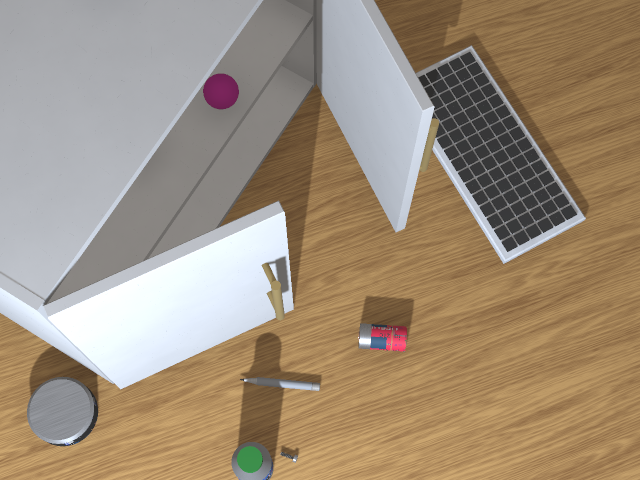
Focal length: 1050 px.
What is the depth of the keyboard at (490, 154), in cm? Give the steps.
Physical size ~ 30.1 cm
Edges: (434, 64), (545, 241)
Size in the image = sqrt((545 - 434)**2 + (241 - 64)**2) = 209 px
Depth = focal length * physical size / size in the image = 1050 * 30.1 / 209 = 151.2 cm
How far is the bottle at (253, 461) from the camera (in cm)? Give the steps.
Physical size ~ 4.7 cm
Edges: (232, 461), (271, 461)
Size in the image = 271 - 232 = 39 px
Depth = focal length * physical size / size in the image = 1050 * 4.7 / 39 = 126.5 cm
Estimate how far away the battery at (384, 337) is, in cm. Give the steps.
Physical size ~ 6.2 cm
Edges: (358, 335), (406, 339)
Size in the image = sqrt((406 - 358)**2 + (339 - 335)**2) = 48 px
Depth = focal length * physical size / size in the image = 1050 * 6.2 / 48 = 135.6 cm
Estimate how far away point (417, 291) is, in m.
1.41
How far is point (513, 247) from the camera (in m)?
1.41
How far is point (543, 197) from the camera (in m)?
1.44
